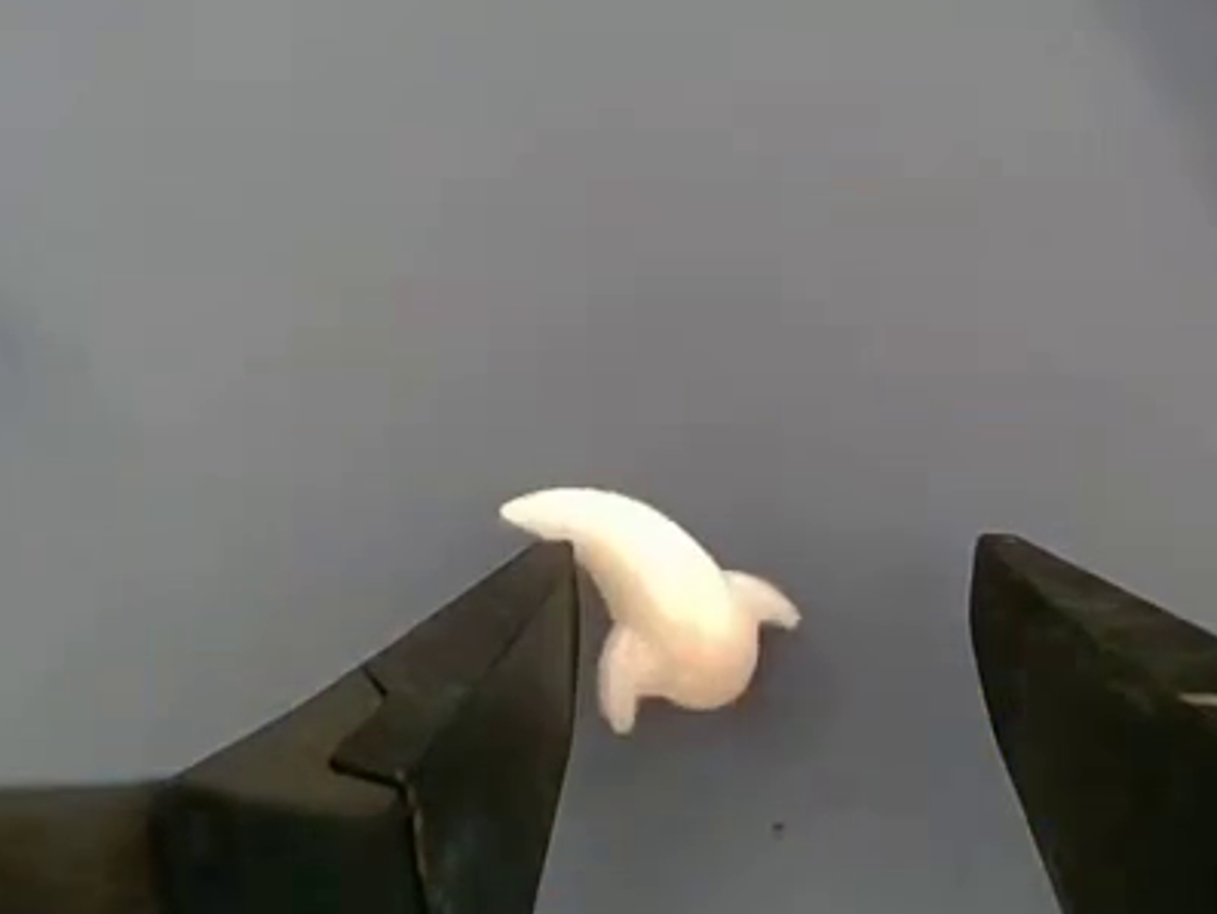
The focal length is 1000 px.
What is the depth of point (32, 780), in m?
0.112
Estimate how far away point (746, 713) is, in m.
0.118
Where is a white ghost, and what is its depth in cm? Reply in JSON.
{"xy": [694, 608], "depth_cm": 11.2}
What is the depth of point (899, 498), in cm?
12.2
